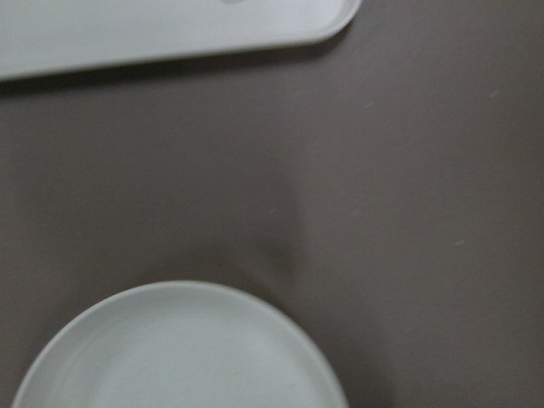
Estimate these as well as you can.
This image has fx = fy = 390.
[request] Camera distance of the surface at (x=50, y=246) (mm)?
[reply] Approximately 251mm.
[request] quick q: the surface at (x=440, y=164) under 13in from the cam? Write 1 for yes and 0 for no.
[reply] 1
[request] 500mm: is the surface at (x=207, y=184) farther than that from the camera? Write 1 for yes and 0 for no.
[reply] 0
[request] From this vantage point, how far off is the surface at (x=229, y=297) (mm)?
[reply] It's roughly 230mm from the lens.
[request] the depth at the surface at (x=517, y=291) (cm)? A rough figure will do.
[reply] Depth: 24cm.
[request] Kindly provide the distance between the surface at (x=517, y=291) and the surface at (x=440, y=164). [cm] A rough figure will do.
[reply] About 9cm.
